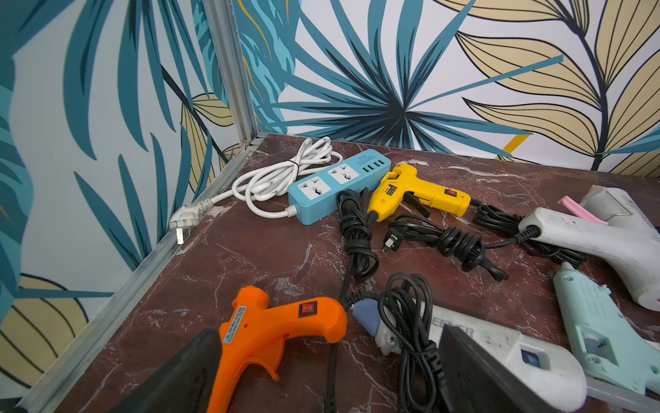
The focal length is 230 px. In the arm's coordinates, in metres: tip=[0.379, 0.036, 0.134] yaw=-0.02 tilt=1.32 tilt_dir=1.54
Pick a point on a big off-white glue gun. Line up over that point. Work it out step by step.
Big off-white glue gun: pixel (601, 240)
Spot straight below the gripper: (322, 401)
Offset right in the picture ~ 0.283 m
Offset up in the picture ~ 0.118 m
Picture right, in the arm's axes = (cos(yaw), sin(yaw)) = (cos(-0.02), sin(-0.02)) = (1.000, -0.020)
Picture up, in the arm's axes = (-sin(yaw), cos(yaw)) = (0.020, 1.000)
Move = offset right * picture right + offset up * picture up = 0.283 * (1.000, -0.020) + 0.118 * (0.020, 1.000) = (0.285, 0.112) m
New position = tip + move = (0.379, 0.036) + (0.285, 0.112) = (0.664, 0.148) m
Distance to move = sqrt(0.285**2 + 0.112**2) = 0.306 m
Lined up before moving (within 0.02 m)? 0.306 >= 0.02, so no
